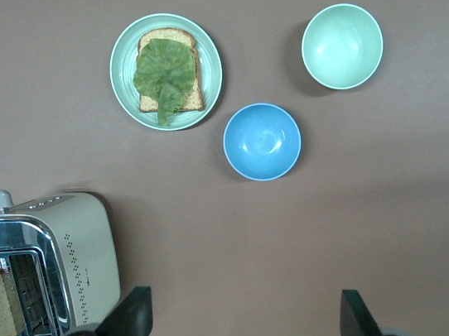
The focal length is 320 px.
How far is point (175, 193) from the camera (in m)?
0.632
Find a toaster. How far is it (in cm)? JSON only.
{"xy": [57, 248], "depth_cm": 47.3}
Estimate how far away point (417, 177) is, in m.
0.626
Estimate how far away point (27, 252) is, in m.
0.466
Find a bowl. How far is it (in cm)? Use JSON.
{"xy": [342, 45], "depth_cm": 57.1}
